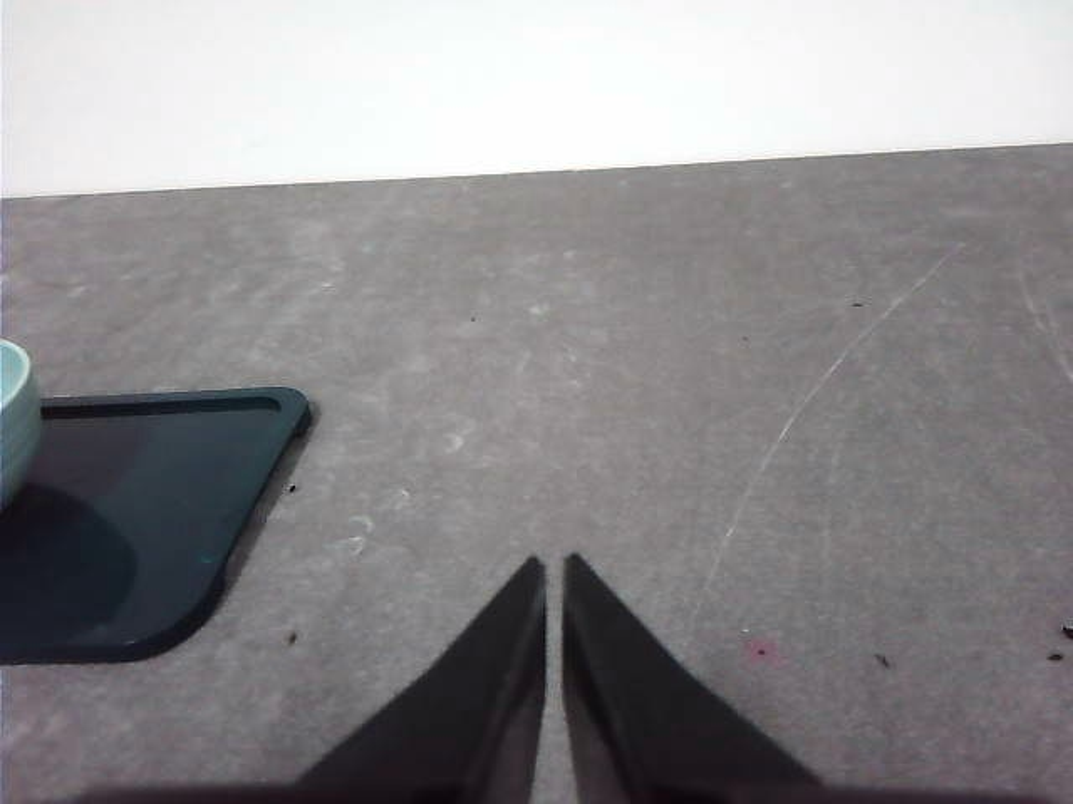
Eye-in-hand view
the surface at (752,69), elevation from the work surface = 73 mm.
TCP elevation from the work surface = 115 mm.
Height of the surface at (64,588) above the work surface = 0 mm.
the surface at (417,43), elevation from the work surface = 109 mm.
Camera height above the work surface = 208 mm.
